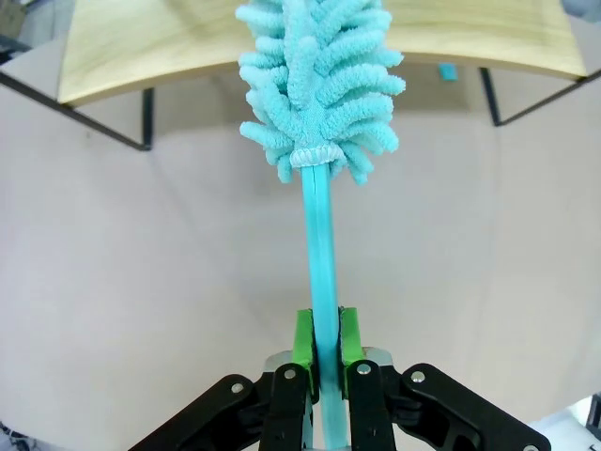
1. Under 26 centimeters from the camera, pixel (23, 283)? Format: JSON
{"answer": false}
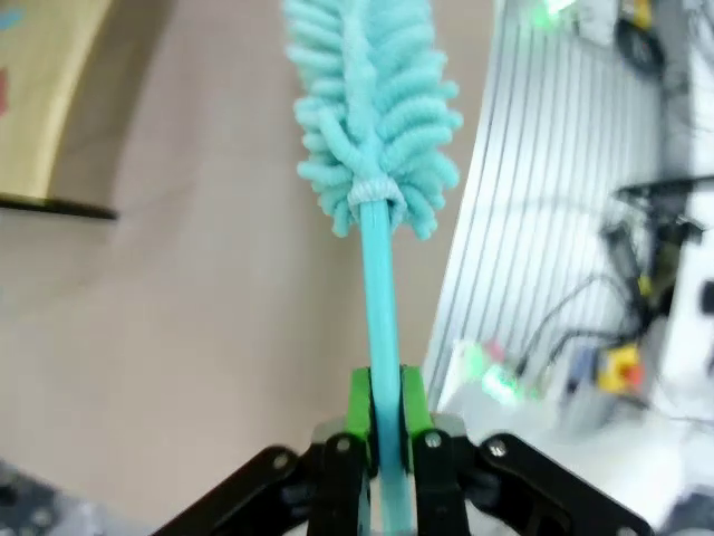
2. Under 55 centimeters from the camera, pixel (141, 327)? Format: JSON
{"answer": true}
